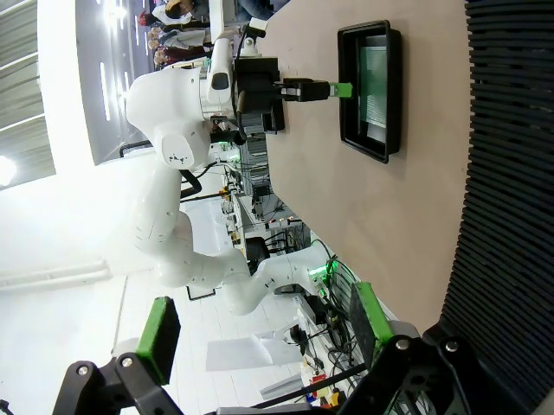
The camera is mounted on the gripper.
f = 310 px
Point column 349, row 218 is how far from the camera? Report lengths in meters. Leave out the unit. 0.606
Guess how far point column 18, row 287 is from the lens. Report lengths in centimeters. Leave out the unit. 361.9
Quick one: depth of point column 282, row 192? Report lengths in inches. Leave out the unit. 40.7
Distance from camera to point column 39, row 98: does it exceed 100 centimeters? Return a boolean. True
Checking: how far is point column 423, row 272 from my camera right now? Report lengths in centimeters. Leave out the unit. 40.3
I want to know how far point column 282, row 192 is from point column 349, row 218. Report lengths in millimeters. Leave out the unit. 451
